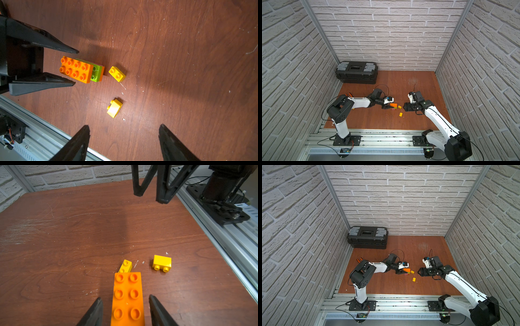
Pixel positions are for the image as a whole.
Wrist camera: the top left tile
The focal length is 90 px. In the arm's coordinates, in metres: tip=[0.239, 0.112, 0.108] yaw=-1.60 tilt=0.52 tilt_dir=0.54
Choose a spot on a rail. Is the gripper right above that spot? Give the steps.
Rail: at (41, 125)
Going straight down, the gripper lands at: (139, 103)
Offset right in the image ≈ -0.330 m
Offset up in the image ≈ -0.107 m
Image right, in the arm's axes = (cos(yaw), sin(yaw)) = (cos(-1.60), sin(-1.60)) = (-0.029, -1.000)
Image up, in the arm's axes = (-sin(yaw), cos(yaw)) = (1.000, -0.029)
Move = offset right · image right + offset up · image up = -0.330 · (-0.029, -1.000) + (-0.107) · (1.000, -0.029) = (-0.097, 0.333) m
New position = tip + move = (0.239, 0.112) + (-0.097, 0.333) = (0.142, 0.445) m
Distance to move = √((-0.097)² + 0.333²) = 0.347 m
Lined up (within 0.02 m)? 0.347 ≥ 0.02, so no
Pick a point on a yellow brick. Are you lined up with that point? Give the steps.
Yellow brick: at (117, 74)
Going straight down, the gripper lands at: (139, 103)
Offset right in the image ≈ -0.042 m
Offset up in the image ≈ 0.057 m
Image right, in the arm's axes = (cos(yaw), sin(yaw)) = (cos(-1.60), sin(-1.60)) = (-0.029, -1.000)
Image up, in the arm's axes = (-sin(yaw), cos(yaw)) = (1.000, -0.029)
Move = offset right · image right + offset up · image up = -0.042 · (-0.029, -1.000) + 0.057 · (1.000, -0.029) = (0.058, 0.040) m
New position = tip + move = (0.239, 0.112) + (0.058, 0.040) = (0.297, 0.152) m
Distance to move = √(0.058² + 0.040²) = 0.070 m
Lined up (within 0.02 m)? 0.070 ≥ 0.02, so no
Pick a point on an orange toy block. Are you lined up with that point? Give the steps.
Orange toy block: at (82, 71)
Going straight down, the gripper lands at: (139, 103)
Offset right in the image ≈ -0.092 m
Offset up in the image ≈ 0.060 m
Image right, in the arm's axes = (cos(yaw), sin(yaw)) = (cos(-1.60), sin(-1.60)) = (-0.029, -1.000)
Image up, in the arm's axes = (-sin(yaw), cos(yaw)) = (1.000, -0.029)
Move = offset right · image right + offset up · image up = -0.092 · (-0.029, -1.000) + 0.060 · (1.000, -0.029) = (0.063, 0.090) m
New position = tip + move = (0.239, 0.112) + (0.063, 0.090) = (0.302, 0.202) m
Distance to move = √(0.063² + 0.090²) = 0.110 m
Lined up (within 0.02 m)? 0.110 ≥ 0.02, so no
